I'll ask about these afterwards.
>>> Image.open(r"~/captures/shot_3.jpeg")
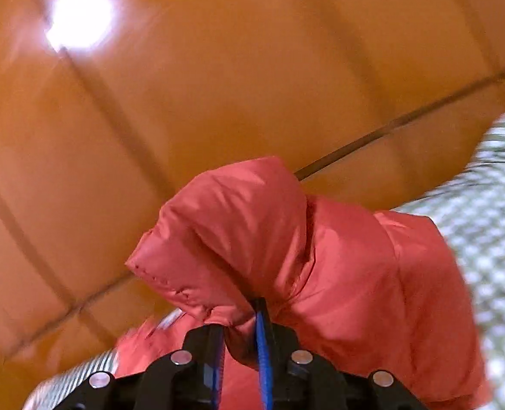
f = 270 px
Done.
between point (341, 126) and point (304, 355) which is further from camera Point (341, 126), I'd say.
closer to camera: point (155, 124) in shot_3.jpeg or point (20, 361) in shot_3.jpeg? Point (155, 124) in shot_3.jpeg is closer to the camera.
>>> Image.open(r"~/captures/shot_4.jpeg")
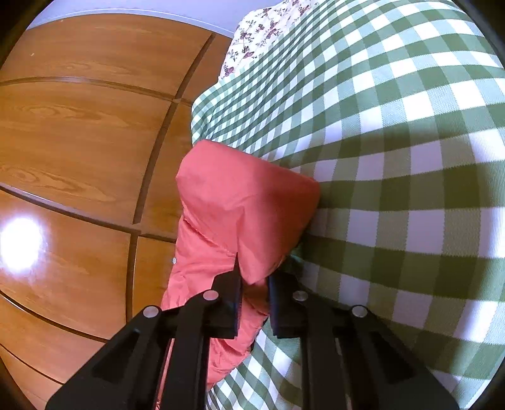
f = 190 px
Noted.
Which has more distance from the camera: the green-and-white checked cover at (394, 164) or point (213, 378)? Point (213, 378) is deeper.
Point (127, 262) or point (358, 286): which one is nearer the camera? It looks like point (358, 286) is nearer.
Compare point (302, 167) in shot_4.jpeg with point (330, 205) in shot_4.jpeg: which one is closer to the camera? I'd say point (330, 205) in shot_4.jpeg.
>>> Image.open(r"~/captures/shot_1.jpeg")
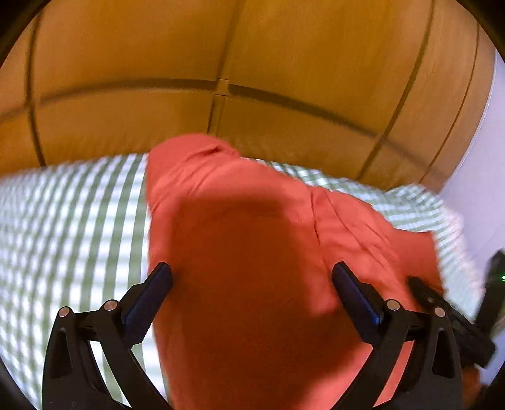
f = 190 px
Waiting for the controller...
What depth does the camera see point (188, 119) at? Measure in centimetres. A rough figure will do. Somewhere near 28 cm.
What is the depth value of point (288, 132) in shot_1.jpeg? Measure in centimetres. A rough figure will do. That's 34 cm.
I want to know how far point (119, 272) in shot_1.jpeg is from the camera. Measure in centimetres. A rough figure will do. 16 cm or so.
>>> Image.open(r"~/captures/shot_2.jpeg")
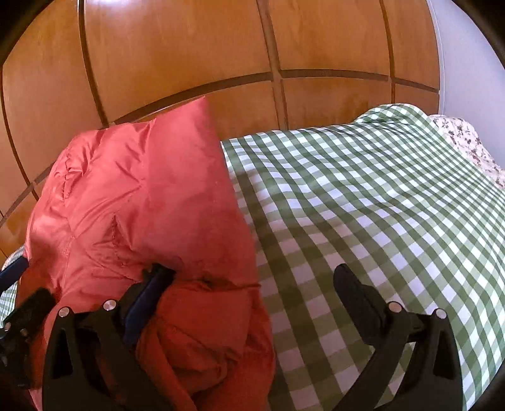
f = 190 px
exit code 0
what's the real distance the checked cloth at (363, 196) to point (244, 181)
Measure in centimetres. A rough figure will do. Best guess: 16 cm.
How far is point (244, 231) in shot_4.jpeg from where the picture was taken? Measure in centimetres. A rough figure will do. Estimated at 10 cm.
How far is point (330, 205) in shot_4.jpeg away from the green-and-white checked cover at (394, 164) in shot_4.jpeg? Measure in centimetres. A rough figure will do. Just about 4 cm.
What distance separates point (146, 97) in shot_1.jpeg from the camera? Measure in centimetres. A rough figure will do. It's 23 cm away.
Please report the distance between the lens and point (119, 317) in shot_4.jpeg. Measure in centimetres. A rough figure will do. 37 cm or so.
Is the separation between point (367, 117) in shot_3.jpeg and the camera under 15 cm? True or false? False.
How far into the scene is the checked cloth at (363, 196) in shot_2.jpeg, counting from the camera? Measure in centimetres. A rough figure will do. 22 cm.
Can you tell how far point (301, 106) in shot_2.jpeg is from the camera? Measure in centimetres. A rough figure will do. Its depth is about 40 cm.
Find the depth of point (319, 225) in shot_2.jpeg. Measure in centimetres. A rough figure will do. Depth: 19 cm.
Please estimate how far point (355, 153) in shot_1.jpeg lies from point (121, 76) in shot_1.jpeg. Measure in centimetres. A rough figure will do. Just about 50 cm.
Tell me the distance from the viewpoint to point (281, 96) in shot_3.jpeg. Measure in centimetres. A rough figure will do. It's roughly 33 cm from the lens.
